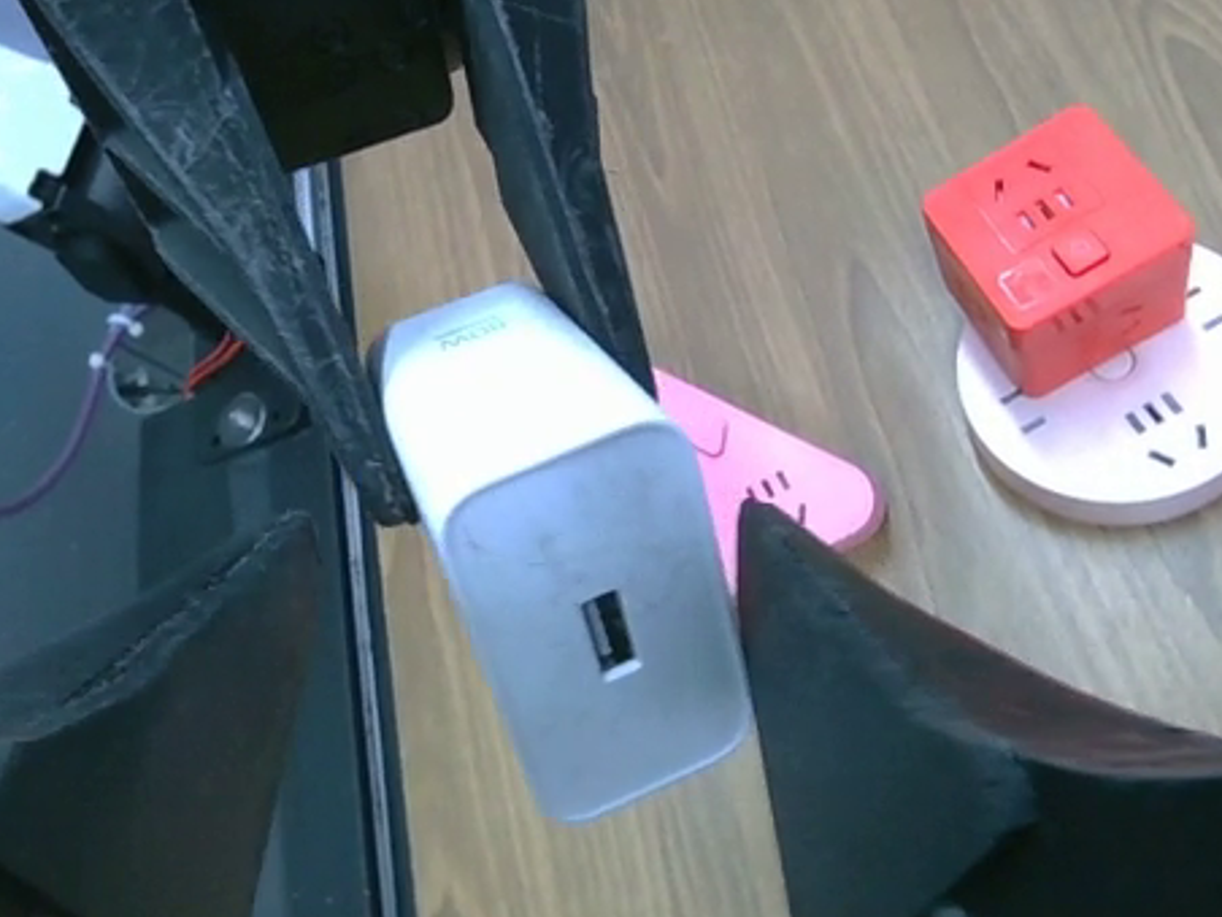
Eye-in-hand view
Q: If you ran a tape measure from the lens to each object, which of the white plug adapter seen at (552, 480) or the red cube socket would give the smaller reading?
A: the white plug adapter
Q: Looking at this photo, which side of the red cube socket holds the white plug adapter, left or right?
A: left
Q: Dragging both straight at the camera, does the white plug adapter reach it after the red cube socket?
A: no
Q: If someone meant to list the red cube socket and the white plug adapter from right to left but mistakenly went left to right, which would they name first, the red cube socket or the white plug adapter?
A: the white plug adapter
